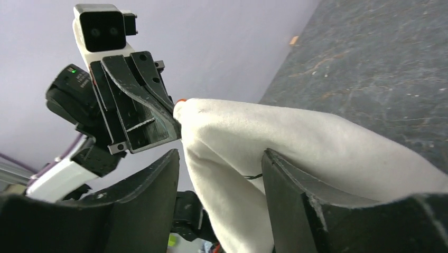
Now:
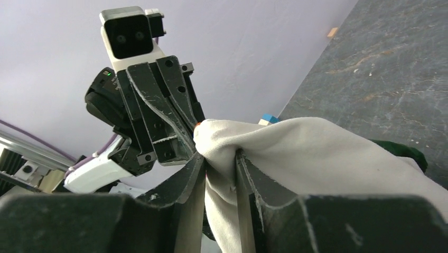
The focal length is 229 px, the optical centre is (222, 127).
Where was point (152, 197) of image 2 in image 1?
on the gripper
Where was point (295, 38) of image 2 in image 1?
[261, 46]
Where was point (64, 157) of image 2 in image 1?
[26, 171]
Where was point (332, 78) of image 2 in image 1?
[294, 80]
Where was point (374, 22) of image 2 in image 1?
[327, 30]
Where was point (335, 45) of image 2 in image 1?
[296, 51]
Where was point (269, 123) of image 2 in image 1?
hidden
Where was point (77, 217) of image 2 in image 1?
on the gripper
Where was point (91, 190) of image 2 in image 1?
[59, 198]
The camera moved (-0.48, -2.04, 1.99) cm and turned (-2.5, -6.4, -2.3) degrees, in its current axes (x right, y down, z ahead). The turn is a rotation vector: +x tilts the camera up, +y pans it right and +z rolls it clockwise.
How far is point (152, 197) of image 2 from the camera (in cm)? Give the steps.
Same point in image 1: it moves with the camera, so can't triangulate
Depth ≈ 7.2 cm
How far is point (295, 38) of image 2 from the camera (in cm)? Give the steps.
Same point in image 1: (261, 46)
Lens distortion: small
Corrected for the turn = (261, 46) rotated by (2.5, 6.4, 2.3) degrees = (292, 34)
Parallax in y = 34 - 38 = -4 px, too small to triangulate
Depth ≈ 70.4 cm
